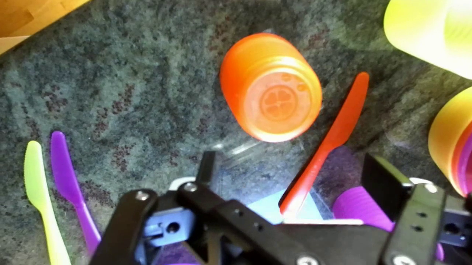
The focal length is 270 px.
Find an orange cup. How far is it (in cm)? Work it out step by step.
Position in the image: (271, 85)
Edge pixels: (233, 113), (306, 61)
Apparent size = sqrt((306 - 233)^2 + (113 - 61)^2) = 90 px
True size: about 5.5 cm
Depth = focal length * true size / apparent size = 270 * 5.5 / 90 = 16.5 cm
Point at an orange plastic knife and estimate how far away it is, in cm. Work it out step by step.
Position in the image: (341, 129)
Edge pixels: (285, 217), (368, 80)
Apparent size = sqrt((368 - 285)^2 + (217 - 80)^2) = 160 px
True size: about 17.1 cm
Depth = focal length * true size / apparent size = 270 * 17.1 / 160 = 28.9 cm
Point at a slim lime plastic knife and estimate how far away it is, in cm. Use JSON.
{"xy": [35, 176], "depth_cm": 27.3}
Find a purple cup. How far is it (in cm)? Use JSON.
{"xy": [354, 206], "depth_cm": 26.9}
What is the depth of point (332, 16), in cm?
22.9
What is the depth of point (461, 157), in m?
0.223
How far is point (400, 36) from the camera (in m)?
0.210
